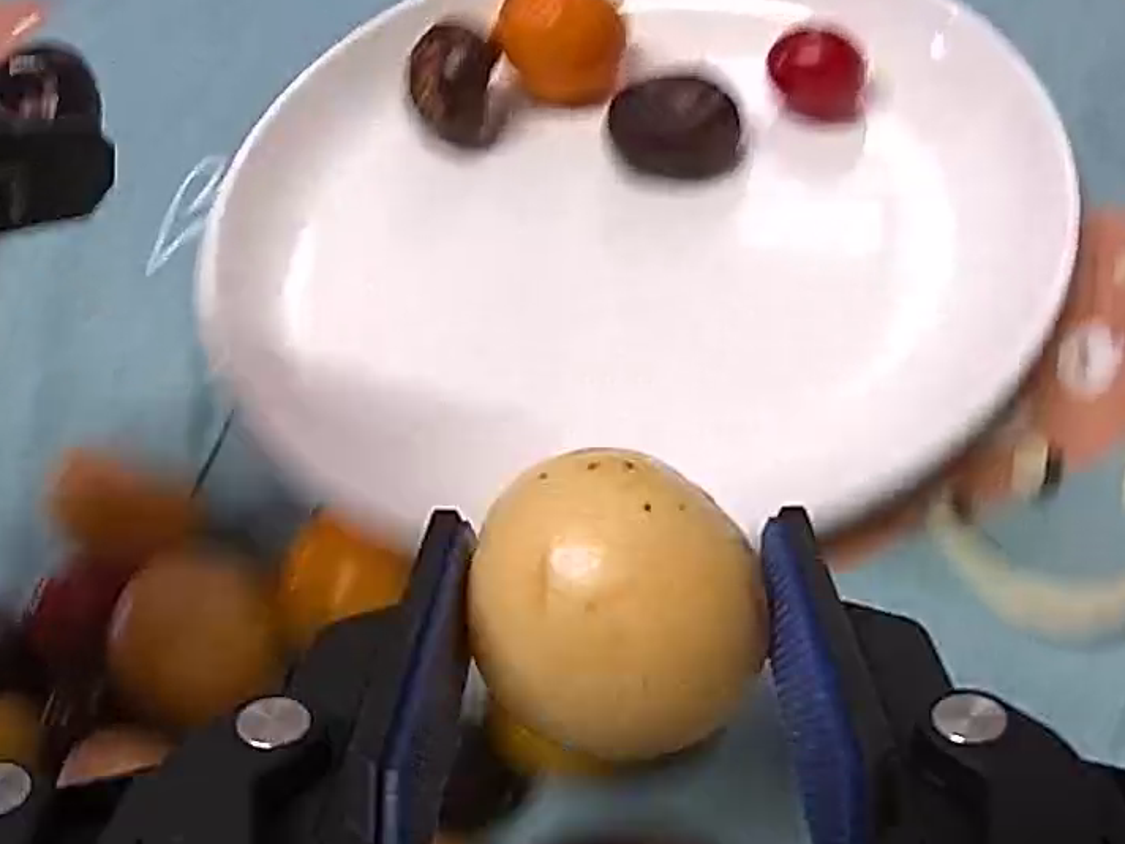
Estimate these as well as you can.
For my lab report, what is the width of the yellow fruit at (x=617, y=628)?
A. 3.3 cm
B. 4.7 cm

A.

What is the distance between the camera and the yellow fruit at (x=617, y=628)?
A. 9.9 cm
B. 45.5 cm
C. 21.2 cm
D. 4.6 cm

A.

